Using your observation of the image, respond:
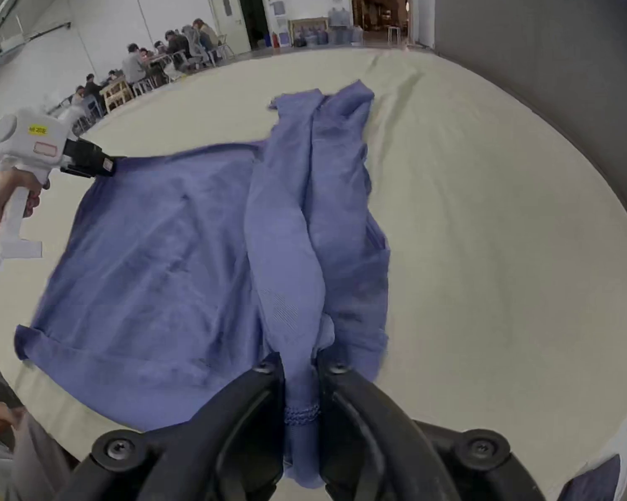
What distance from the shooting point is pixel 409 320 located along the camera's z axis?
0.504 ft

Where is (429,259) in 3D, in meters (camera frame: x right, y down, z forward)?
(0.095, 0.007, 0.182)

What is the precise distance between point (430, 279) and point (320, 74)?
0.64 meters

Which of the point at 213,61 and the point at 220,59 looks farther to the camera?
the point at 220,59

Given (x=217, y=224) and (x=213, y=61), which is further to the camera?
(x=213, y=61)

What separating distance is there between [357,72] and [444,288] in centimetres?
64.1

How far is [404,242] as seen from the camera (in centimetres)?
19.2

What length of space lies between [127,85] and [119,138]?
496.8 centimetres

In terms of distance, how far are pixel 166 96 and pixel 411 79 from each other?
898 mm

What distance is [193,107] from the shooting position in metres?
0.51

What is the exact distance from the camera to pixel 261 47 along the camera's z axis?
503.9 centimetres

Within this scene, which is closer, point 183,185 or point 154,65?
point 183,185

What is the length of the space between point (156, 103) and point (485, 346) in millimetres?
1116

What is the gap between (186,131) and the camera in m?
0.40

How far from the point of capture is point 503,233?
0.19m

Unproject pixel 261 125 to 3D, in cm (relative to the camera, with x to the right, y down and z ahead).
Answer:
(-8.3, -20.7, 35.2)

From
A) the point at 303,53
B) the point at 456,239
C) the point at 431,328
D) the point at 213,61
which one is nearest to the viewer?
the point at 431,328

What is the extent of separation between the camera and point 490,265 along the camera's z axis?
0.565 ft

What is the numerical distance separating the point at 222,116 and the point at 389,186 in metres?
0.38

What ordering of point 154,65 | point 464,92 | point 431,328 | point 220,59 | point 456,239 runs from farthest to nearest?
1. point 220,59
2. point 154,65
3. point 464,92
4. point 456,239
5. point 431,328

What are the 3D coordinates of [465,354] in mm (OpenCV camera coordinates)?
(108, 73, 136)

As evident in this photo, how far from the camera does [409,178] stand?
0.789 feet

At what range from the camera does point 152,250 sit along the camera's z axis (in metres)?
0.17
